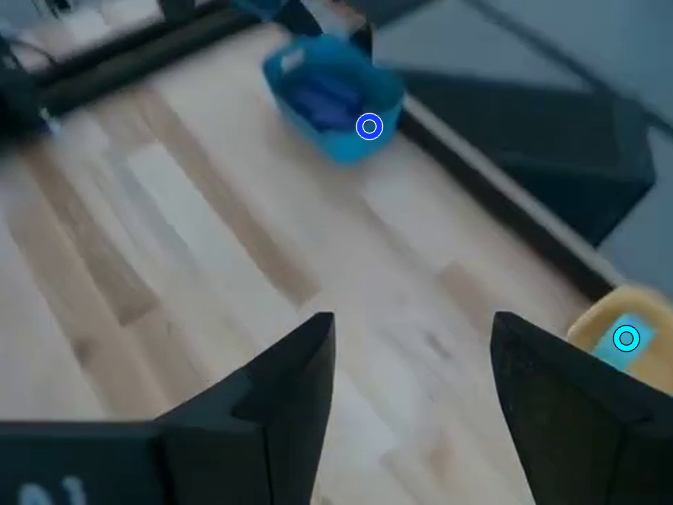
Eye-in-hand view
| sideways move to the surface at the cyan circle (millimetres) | 204 right |
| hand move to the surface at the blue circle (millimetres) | 15 left, 17 up, 383 forward |
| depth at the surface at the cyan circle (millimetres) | 384 |
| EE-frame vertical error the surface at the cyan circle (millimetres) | 144 down |
